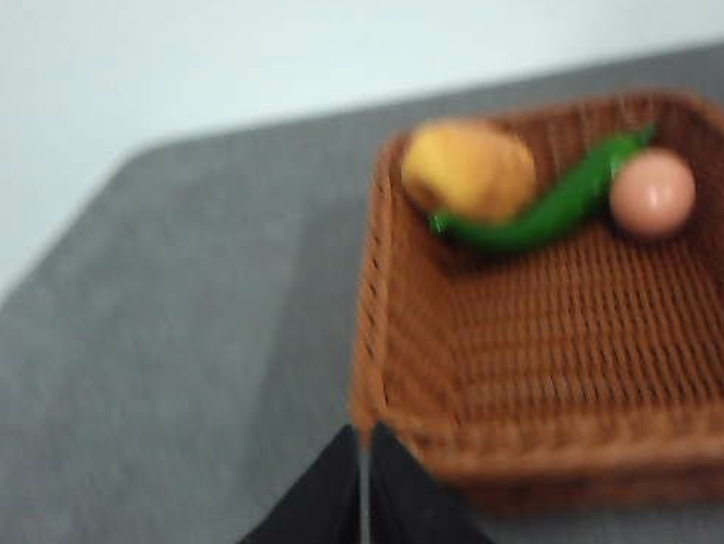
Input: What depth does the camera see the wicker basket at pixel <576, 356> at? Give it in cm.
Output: 30.4cm
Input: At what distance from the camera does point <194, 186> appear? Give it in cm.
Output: 60.7cm
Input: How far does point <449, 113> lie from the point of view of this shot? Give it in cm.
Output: 65.5cm
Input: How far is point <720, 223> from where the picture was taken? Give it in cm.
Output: 33.8cm
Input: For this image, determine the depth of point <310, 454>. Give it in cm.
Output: 29.5cm
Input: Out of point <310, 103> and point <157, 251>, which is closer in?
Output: point <157, 251>
